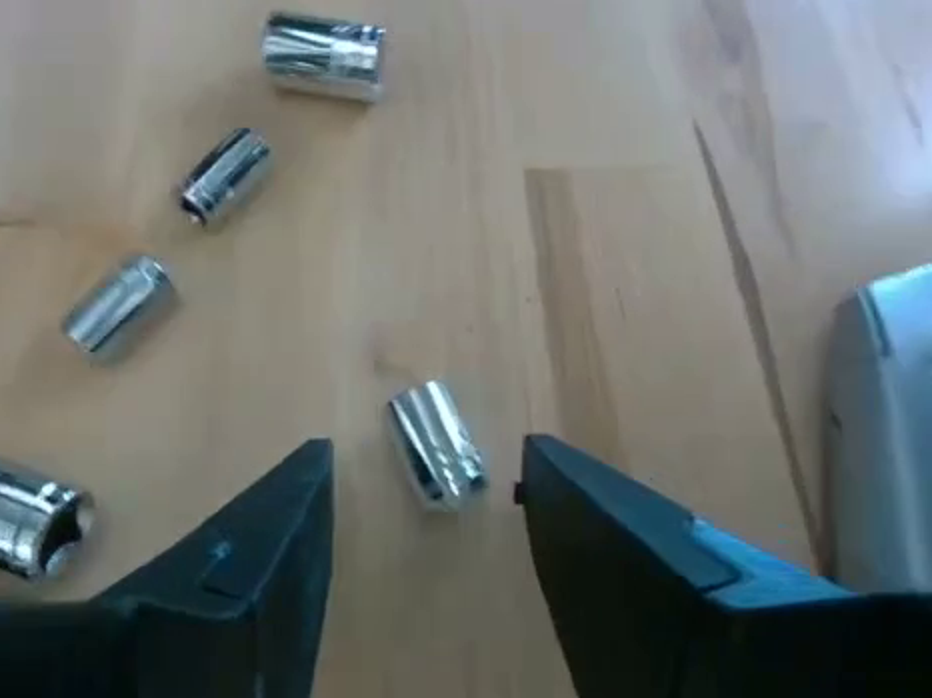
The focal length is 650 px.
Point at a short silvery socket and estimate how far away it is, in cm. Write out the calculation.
Pixel: (435, 445)
Endpoints: (407, 388), (463, 503)
Size in the image = √((463 - 407)² + (503 - 388)²) = 128 px
True size ≈ 2.4 cm
Distance from the camera = focal length × true size / size in the image = 650 × 2.4 / 128 = 12.2 cm
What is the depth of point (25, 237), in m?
0.140
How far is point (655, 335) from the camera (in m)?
0.137
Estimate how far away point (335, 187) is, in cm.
14.8
